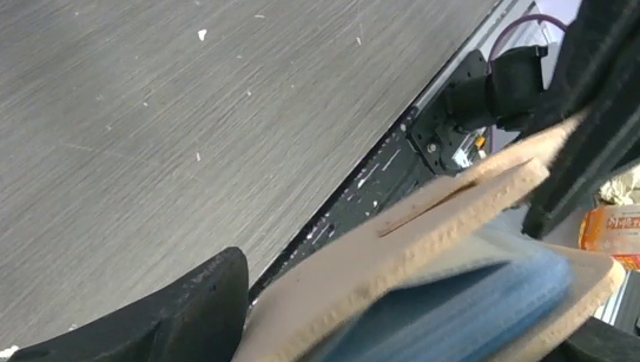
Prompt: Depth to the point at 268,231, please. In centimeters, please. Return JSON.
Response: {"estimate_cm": 46.8}

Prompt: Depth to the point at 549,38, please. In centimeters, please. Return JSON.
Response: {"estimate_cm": 82.7}

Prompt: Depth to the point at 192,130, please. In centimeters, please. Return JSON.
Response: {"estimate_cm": 43.6}

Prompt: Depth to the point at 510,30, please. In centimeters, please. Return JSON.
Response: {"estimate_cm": 75.6}

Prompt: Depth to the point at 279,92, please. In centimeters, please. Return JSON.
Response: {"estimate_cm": 49.4}

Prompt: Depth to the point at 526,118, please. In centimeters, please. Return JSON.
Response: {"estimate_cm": 54.5}

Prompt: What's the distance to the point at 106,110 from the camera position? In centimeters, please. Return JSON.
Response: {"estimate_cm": 39.6}

